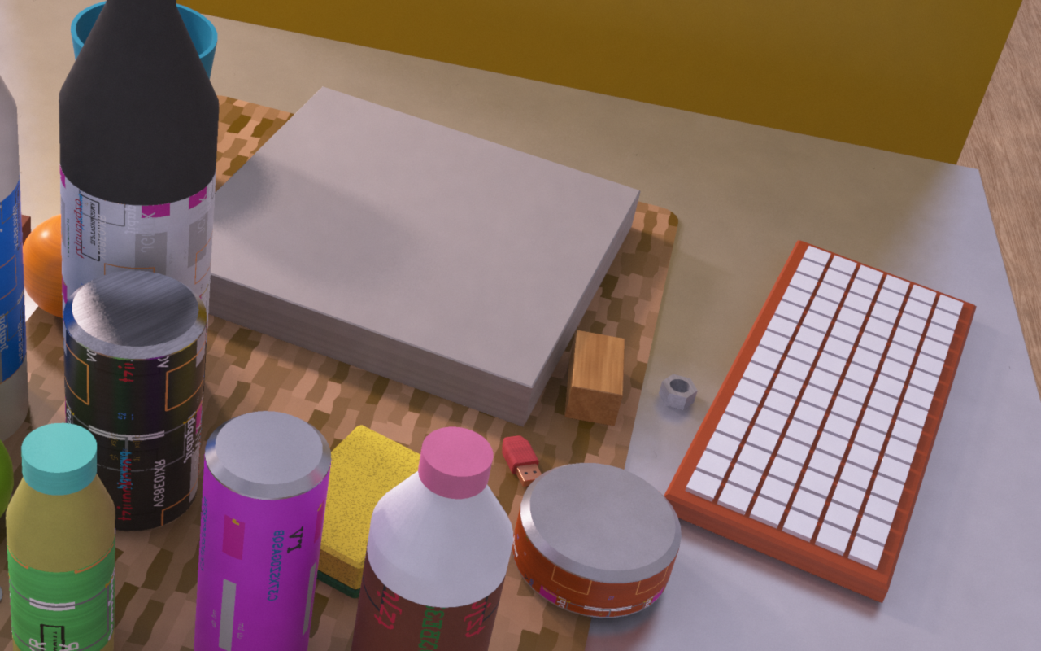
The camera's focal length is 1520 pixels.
In the real scene, the keyboard at (827, 420) and the can at (595, 539) are separated by 21 cm, point to point.
Relative to the camera, the can at (595, 539) sits at a depth of 77 cm.
The keyboard at (827, 420) sits 91 cm from the camera.
The block at (595, 378) lies at roughly 89 cm from the camera.
In this image, the depth of the point at (437, 296) is roughly 92 cm.
A string stretched from the point at (437, 296) to the block at (595, 378) would measure 11 cm.
Between the point at (612, 264) and the point at (577, 372), the object deeper in the scene is the point at (612, 264).
The point at (827, 498) and the point at (395, 566) differ in depth, and the closer of them is the point at (395, 566).
